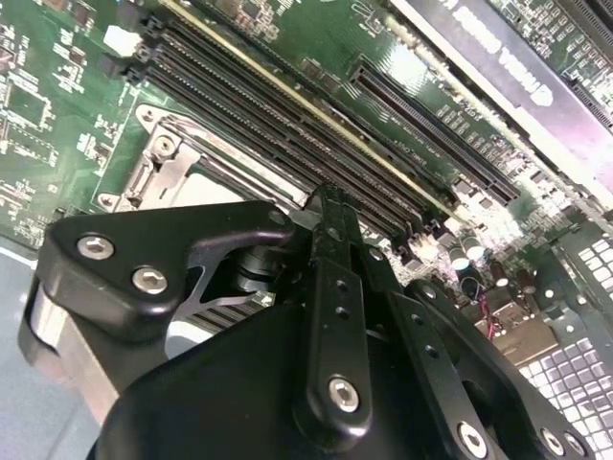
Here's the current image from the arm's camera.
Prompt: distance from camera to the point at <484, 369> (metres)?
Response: 0.093 metres.

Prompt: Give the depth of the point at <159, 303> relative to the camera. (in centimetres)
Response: 6.7 centimetres.

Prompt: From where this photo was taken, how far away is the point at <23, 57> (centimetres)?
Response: 15.0 centimetres.

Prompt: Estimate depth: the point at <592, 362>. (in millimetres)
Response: 163 millimetres.

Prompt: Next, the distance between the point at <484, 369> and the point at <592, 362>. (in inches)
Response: 4.3 inches.

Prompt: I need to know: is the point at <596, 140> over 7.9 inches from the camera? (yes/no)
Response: No.

